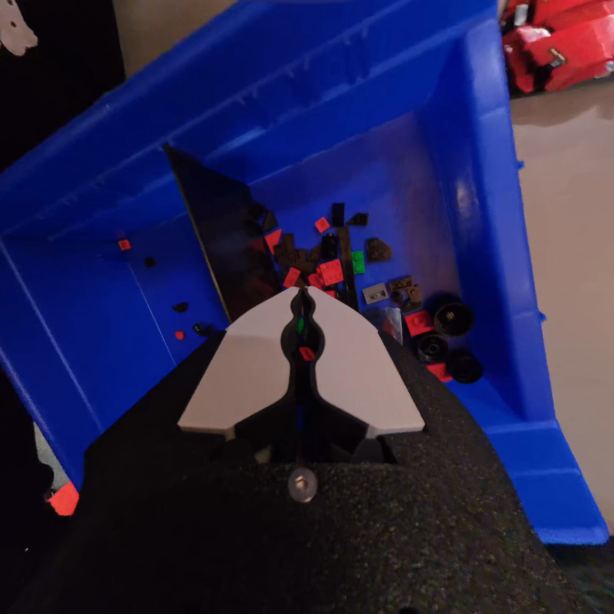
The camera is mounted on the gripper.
1. How far into the scene is the surface at 60,490, counting from the camera? Roughly is fine.
around 222 millimeters
2. i need the depth for the blue bin near 478,172
Roughly is fine.
around 121 millimeters
3. Which is closest to the camera between the surface at 610,190 and the surface at 106,367?
the surface at 610,190
4. which is nearer, the surface at 41,200 or the surface at 15,326
the surface at 41,200
5. How far off is the surface at 90,324 from whoever took this picture? Roughly is fine.
around 199 millimeters
